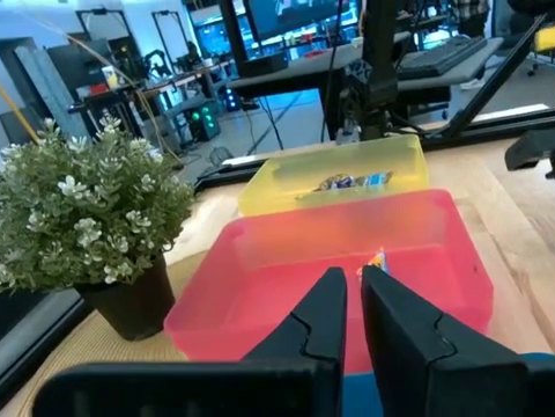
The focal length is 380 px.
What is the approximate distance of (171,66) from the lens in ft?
14.639

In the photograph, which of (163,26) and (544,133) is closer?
(544,133)

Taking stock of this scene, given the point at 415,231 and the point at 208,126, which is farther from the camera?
the point at 208,126

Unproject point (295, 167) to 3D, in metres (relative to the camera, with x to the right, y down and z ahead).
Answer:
(0.033, -0.072, 0.663)

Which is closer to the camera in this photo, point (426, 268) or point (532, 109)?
point (426, 268)

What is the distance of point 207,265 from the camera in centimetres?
38.4

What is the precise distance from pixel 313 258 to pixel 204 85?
4.427m

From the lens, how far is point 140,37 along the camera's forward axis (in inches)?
172.02

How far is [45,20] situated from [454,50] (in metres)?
4.469

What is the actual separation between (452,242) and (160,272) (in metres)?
0.306

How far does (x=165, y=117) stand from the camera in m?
4.251

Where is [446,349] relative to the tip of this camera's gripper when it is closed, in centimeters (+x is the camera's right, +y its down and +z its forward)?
(0.6, 0.2, -5.0)

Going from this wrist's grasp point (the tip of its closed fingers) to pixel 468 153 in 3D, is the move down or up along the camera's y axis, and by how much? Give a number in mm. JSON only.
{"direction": "up", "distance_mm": 118}

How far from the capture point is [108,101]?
13.141ft

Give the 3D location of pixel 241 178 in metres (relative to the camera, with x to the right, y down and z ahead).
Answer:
(-0.075, -0.063, 0.815)

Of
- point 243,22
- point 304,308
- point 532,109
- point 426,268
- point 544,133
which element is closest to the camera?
point 304,308

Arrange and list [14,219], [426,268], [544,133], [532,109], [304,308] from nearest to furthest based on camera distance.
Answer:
[304,308] → [544,133] → [14,219] → [426,268] → [532,109]

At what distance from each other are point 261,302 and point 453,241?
0.699 feet

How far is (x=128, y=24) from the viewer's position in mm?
4310

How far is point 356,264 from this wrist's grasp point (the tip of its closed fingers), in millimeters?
330

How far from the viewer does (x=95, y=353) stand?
423 millimetres

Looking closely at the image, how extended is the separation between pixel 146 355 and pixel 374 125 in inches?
20.95

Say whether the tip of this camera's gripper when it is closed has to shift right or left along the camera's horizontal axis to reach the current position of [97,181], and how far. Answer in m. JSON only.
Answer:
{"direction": "left", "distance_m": 0.178}

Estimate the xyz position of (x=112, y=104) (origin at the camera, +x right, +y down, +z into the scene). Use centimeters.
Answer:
(-168.6, -106.8, 404.8)

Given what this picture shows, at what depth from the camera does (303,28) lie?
1.278 metres

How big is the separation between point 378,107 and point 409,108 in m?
0.350

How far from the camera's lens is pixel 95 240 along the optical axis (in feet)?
1.052
